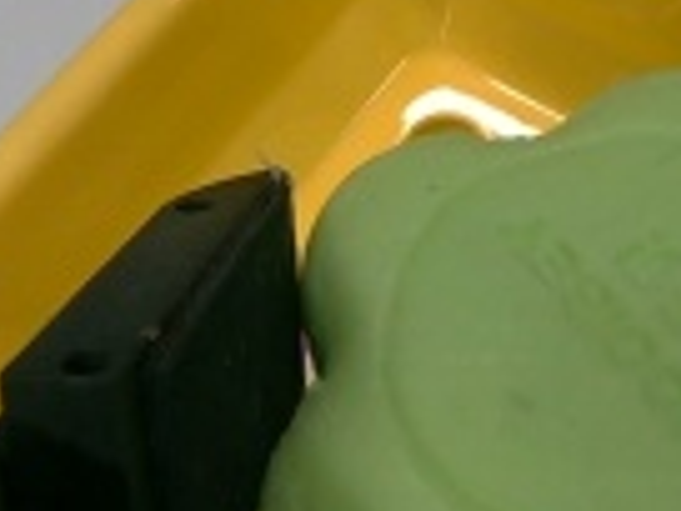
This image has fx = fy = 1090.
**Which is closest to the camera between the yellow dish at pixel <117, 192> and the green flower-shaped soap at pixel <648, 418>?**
green flower-shaped soap

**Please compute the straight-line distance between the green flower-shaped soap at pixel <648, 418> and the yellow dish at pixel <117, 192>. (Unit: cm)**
7.6

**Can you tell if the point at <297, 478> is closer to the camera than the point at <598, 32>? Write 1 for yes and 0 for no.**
1

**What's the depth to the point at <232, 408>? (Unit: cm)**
8.2

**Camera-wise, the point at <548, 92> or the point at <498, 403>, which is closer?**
point at <498, 403>

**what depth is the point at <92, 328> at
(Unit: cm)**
7.6

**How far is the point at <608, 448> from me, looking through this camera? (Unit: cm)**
7.3

